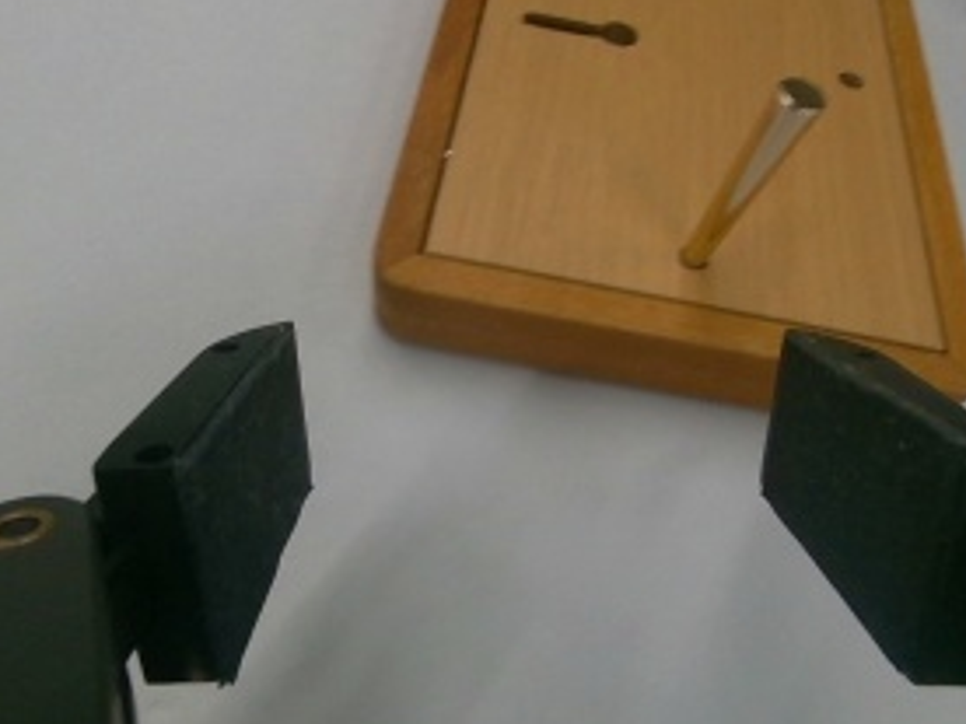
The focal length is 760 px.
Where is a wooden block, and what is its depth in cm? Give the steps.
Pixel: (575, 131)
Edge pixels: (393, 192), (950, 192)
Size in the image = 950 - 393 = 557 px
Physical size ≈ 12.2 cm
Depth = focal length · physical size / size in the image = 760 · 12.2 / 557 = 16.6 cm
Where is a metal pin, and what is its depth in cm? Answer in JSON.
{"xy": [799, 106], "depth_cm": 11.4}
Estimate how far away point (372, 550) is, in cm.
13.6
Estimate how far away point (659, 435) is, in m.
0.154
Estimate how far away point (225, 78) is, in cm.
19.2
